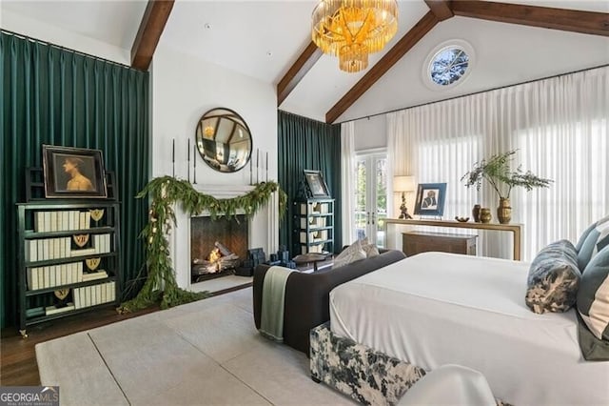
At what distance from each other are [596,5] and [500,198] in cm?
248

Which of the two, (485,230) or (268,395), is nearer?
(268,395)

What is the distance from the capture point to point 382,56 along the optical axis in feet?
18.3

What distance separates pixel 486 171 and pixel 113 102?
5.17 meters

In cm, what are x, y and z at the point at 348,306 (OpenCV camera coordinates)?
(29, 67, 191)

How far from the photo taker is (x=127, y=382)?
205 centimetres

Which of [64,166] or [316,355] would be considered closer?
[316,355]

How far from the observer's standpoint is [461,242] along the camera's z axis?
4.48m

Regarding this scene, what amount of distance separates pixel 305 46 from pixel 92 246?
13.6ft

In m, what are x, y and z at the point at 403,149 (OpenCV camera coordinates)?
(1.91, -1.03, 5.66)

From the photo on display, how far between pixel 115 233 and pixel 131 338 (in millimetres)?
1269

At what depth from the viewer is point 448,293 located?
5.66 ft

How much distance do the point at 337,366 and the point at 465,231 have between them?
13.8ft

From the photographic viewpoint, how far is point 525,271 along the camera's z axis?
216 centimetres

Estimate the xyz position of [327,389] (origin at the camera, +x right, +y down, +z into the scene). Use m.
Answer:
(0.16, 1.25, 1.98)

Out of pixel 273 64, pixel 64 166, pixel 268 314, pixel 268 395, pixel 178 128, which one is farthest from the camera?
pixel 273 64

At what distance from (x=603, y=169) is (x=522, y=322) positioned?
389cm

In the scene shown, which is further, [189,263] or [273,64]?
[273,64]

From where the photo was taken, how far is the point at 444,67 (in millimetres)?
5152

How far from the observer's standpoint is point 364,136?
251 inches

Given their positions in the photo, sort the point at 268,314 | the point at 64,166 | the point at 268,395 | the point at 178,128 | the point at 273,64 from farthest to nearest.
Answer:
the point at 273,64 > the point at 178,128 > the point at 64,166 > the point at 268,314 > the point at 268,395

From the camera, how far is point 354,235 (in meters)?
6.67

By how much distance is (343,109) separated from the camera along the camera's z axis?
6559 mm
